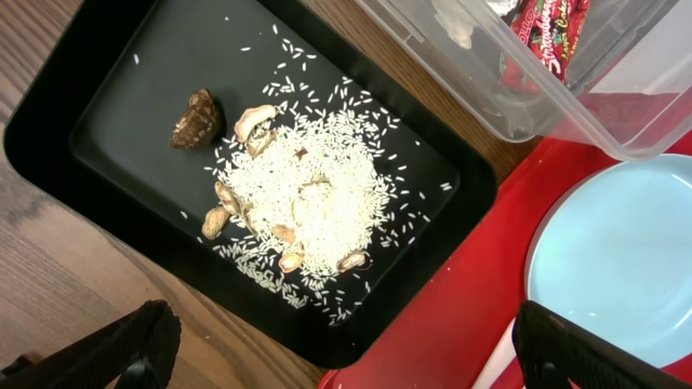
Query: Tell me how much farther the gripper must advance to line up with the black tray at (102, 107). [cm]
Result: The black tray at (102, 107) is 17.5 cm ahead.
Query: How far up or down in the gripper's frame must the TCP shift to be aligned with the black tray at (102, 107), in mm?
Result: The TCP, moving up or down in gripper coordinates to center on the black tray at (102, 107), needs to go 21 mm up.
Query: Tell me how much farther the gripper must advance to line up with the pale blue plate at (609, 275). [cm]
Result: The pale blue plate at (609, 275) is 16.3 cm ahead.
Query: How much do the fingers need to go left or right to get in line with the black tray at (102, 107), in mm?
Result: Roughly 171 mm to the left for the black tray at (102, 107).
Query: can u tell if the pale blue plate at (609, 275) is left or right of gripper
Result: That's right.
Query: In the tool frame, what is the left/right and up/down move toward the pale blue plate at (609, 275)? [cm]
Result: The alignment correction needed for the pale blue plate at (609, 275) in the gripper's frame is 22.1 cm to the right and 11.6 cm down.
